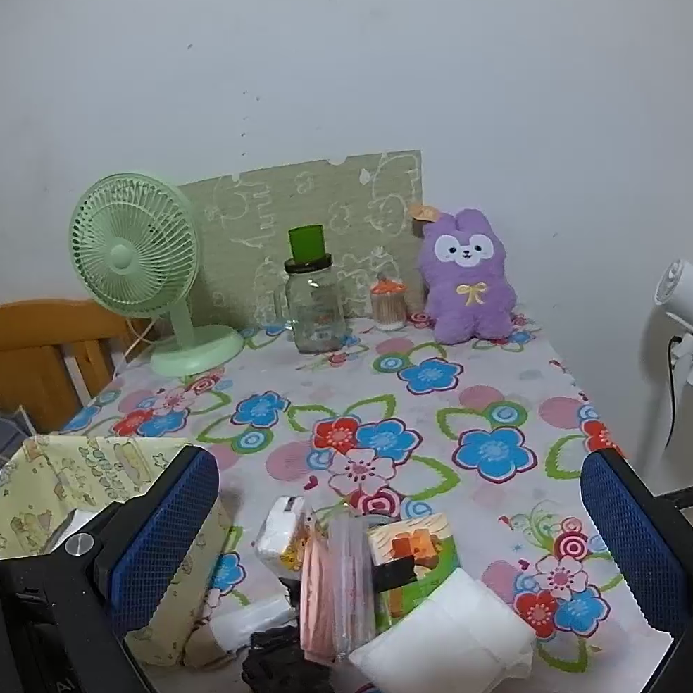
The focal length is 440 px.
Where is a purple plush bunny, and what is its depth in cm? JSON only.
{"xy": [466, 277], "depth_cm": 63.3}
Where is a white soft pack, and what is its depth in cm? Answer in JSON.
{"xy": [445, 647], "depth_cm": 19.0}
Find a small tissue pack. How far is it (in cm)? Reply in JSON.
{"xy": [280, 534], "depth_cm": 24.0}
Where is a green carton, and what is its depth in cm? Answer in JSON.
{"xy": [416, 549], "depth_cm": 24.6}
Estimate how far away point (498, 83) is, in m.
0.635
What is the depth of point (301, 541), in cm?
24.6
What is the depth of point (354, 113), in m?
0.656
